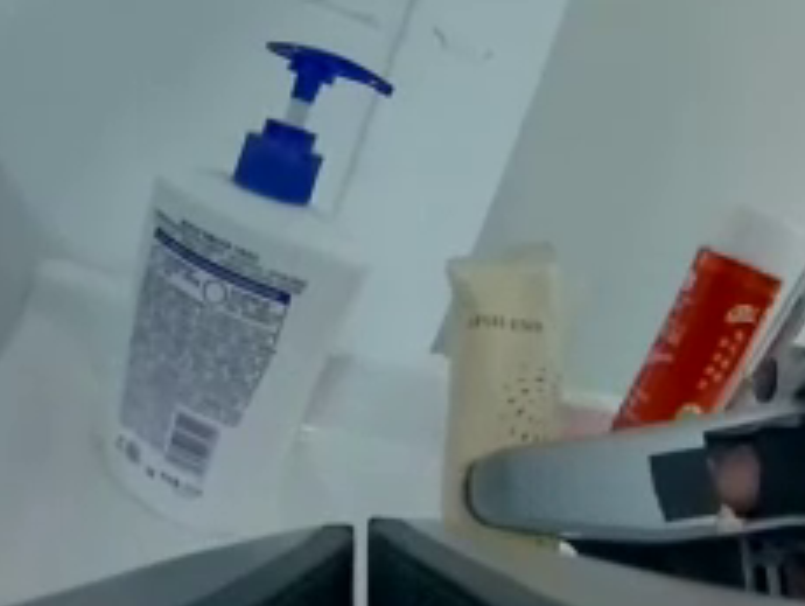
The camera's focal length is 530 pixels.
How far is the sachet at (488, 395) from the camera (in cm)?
19.9
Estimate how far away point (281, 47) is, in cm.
17.9
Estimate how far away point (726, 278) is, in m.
0.283
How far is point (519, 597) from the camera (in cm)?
7.2
